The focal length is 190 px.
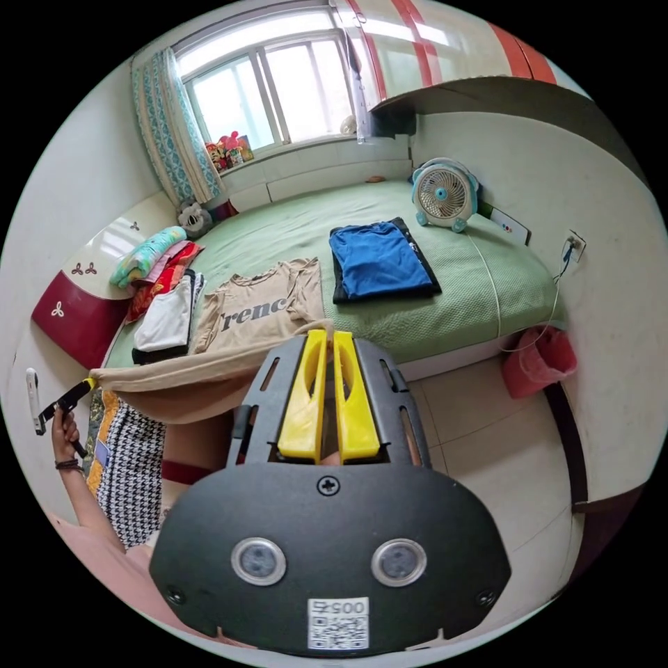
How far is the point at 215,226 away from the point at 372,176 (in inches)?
62.35

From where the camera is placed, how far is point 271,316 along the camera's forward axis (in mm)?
563

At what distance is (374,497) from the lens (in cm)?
4.3

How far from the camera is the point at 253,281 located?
703 millimetres

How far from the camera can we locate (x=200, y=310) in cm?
67.2

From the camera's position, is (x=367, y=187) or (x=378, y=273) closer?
(x=378, y=273)

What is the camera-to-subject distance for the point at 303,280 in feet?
2.110

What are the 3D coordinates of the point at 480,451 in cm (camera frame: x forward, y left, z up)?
(61.9, -62.5, -49.4)

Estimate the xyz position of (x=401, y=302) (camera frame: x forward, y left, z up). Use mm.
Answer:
(510, -176, 96)

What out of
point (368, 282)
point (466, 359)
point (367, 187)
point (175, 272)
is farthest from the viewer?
point (367, 187)

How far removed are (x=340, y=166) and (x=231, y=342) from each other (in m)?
1.827

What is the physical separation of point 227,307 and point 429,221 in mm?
929

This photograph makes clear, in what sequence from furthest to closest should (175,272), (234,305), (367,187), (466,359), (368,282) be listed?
(367,187), (175,272), (466,359), (234,305), (368,282)

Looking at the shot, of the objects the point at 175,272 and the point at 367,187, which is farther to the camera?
the point at 367,187

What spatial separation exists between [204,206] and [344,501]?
2288mm

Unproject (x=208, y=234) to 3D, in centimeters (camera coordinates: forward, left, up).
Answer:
(138.8, 116.0, 92.5)

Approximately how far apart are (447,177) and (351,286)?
0.678 m

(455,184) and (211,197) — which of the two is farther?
(211,197)

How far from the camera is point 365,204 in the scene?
1.035m

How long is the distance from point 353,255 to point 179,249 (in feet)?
4.180

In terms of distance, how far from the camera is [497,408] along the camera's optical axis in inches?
27.95

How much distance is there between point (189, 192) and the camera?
1.214 meters

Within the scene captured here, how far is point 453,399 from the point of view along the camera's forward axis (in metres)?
0.796
